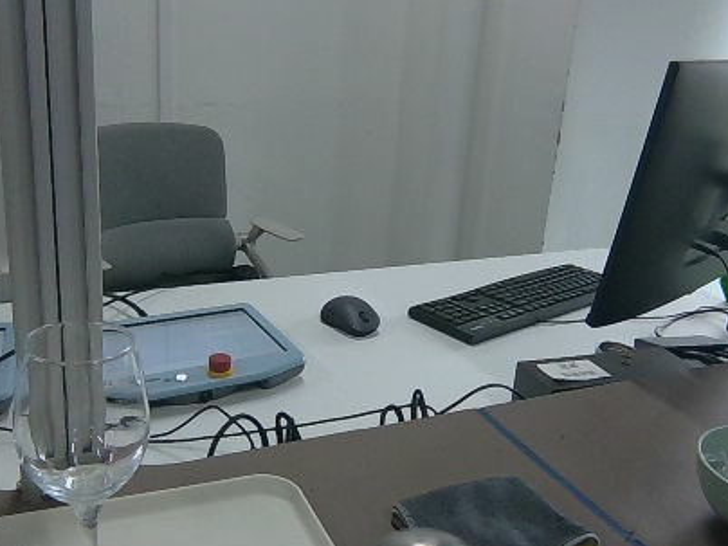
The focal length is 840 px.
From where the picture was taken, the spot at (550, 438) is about 810 mm away.
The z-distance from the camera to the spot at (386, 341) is 1274 mm.
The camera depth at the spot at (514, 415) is 853 mm.
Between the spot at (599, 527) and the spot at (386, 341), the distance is 623 mm.
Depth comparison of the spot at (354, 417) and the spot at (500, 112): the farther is the spot at (500, 112).
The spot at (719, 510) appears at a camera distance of 678 mm.
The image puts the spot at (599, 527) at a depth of 680 mm.
